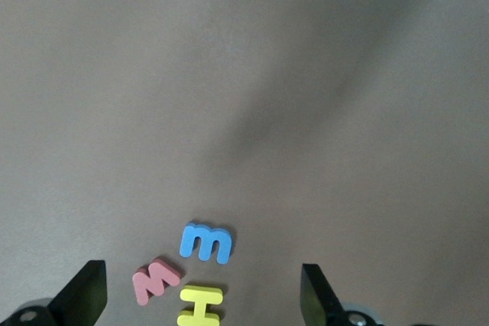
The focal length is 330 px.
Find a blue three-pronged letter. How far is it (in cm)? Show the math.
Pixel: (205, 242)
Edges: (181, 238), (232, 247)
Apparent span = √((232 - 181)² + (247 - 238)²) = 52 px
Physical span ≈ 3.7 cm
Distance from the camera = focal length · physical span / apparent span = 330 · 3.7 / 52 = 23.5 cm
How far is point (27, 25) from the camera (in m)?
0.236
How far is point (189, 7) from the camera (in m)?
0.237
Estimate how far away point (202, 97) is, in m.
0.241
